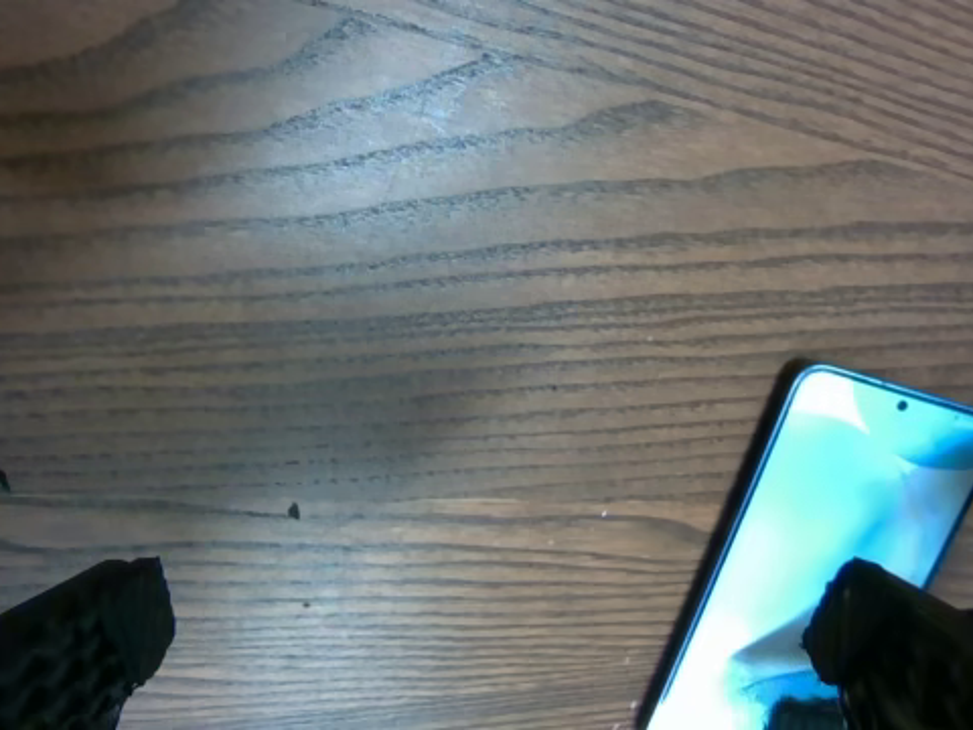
Query: Relative to the gripper, how far over to the left or right is the phone (cm)?
Result: Just about 14.4 centimetres right.
Query: What's the camera depth reading for the phone (cm)?
Result: I'd say 23.1 centimetres.
